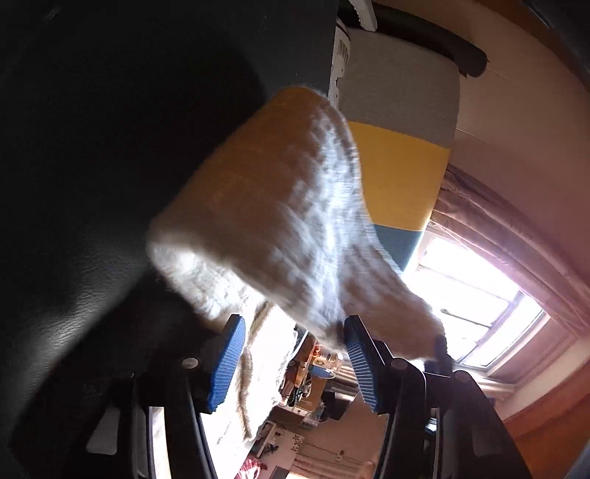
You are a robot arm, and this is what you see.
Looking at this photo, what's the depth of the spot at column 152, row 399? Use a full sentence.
The camera is separated from the spot at column 152, row 399 by 6 centimeters.
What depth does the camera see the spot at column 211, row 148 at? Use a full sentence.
Seen from the camera, the spot at column 211, row 148 lies at a depth of 10 centimeters.
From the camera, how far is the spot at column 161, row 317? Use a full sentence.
The distance from the camera to the spot at column 161, row 317 is 10 centimeters.
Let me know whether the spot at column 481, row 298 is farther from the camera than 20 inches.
yes
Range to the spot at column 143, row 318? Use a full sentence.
The spot at column 143, row 318 has a depth from the camera of 9 centimeters.
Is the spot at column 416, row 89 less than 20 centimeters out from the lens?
no
